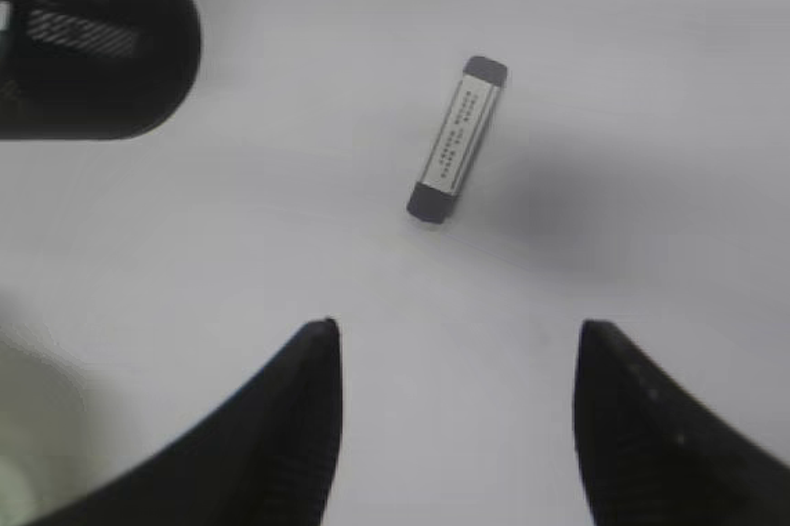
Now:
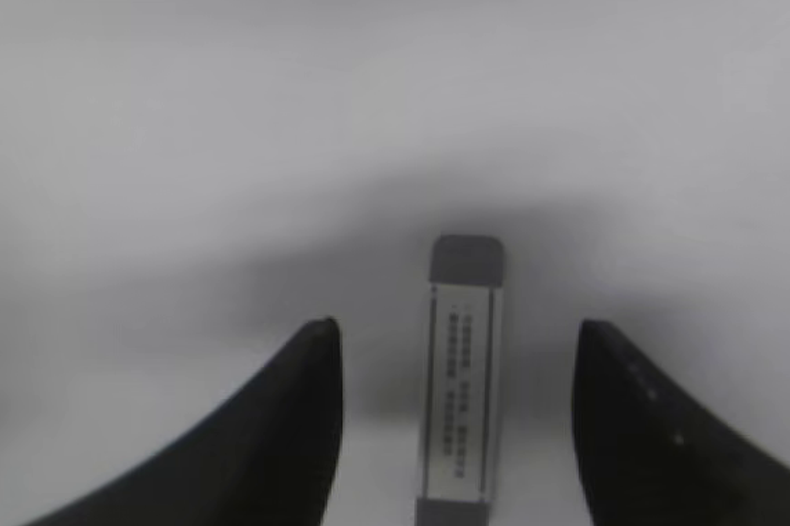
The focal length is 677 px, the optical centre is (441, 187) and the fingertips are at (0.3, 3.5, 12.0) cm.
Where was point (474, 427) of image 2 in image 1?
[459, 153]
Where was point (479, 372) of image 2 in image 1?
[472, 126]
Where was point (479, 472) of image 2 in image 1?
[454, 177]
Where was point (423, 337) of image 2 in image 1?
[448, 100]
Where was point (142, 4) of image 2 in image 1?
out of view
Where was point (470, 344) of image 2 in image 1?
[472, 110]
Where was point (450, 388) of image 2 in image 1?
[453, 129]
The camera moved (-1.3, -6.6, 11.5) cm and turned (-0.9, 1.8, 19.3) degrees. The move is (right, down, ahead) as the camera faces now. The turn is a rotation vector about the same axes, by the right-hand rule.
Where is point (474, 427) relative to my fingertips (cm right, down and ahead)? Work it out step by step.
Match in image 1: (459, 153)
Lens distortion: small
Without the rotation = (459, 153) rotated by (0.9, -1.8, -19.3) degrees = (424, 142)
Disparity in y = 142 − 427 = -285 px
Pixels from centre = 142 − 187 = -45 px
Depth = (focal length × move down − pixels from centre × move ahead) ÷ disparity = (677 × (-6.6) − (-45) × 11.5) ÷ (-285) = (-4468.2 − (-517.5)) ÷ (-285) = -3950.7 ÷ (-285) = 13.9 cm
Right of the camera = (x − centre x) × depth ÷ focal length = (474 − 441) × 13.9 ÷ 677 = 0.7 cm
Down from the camera = (y − centre y) × depth ÷ focal length = (427 − 187) × 13.9 ÷ 677 = 4.9 cm
Offset = (right, down, depth) − fingertips = (0.7, 4.9, 13.9) − (0.3, 3.5, 12.0) = (0.4, 1.4, 1.9) cm
Is that point where the fingertips would close? no
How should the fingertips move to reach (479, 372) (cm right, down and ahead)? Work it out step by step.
Match in image 1: (472, 126)
Lens distortion: small
Without the rotation = (472, 126) rotated by (0.9, -1.8, -19.3) degrees = (427, 112)
Disparity in y = 112 − 372 = -260 px
Pixels from centre = 112 − 187 = -75 px
Depth = (focal length × move down − pixels from centre × move ahead) ÷ disparity = (677 × (-6.6) − (-75) × 11.5) ÷ (-260) = (-4468.2 − (-862.5)) ÷ (-260) = -3605.7 ÷ (-260) = 13.9 cm
Right of the camera = (x − centre x) × depth ÷ focal length = (479 − 441) × 13.9 ÷ 677 = 0.8 cm
Down from the camera = (y − centre y) × depth ÷ focal length = (372 − 187) × 13.9 ÷ 677 = 3.8 cm
Offset = (right, down, depth) − fingertips = (0.8, 3.8, 13.9) − (0.3, 3.5, 12.0) = (0.5, 0.3, 1.9) cm
Is that point where the fingertips would close? no
